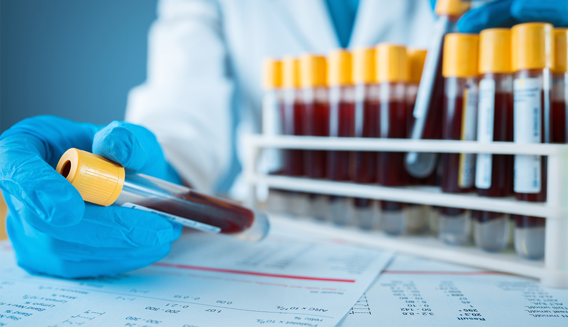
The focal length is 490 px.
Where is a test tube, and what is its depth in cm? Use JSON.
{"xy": [532, 127], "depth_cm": 20.9}
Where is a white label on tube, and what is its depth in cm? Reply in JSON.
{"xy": [527, 133], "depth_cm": 21.0}
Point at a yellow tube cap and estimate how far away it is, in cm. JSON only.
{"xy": [92, 175], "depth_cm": 17.4}
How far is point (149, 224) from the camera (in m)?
0.197
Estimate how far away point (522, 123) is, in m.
0.211
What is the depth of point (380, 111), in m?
0.268
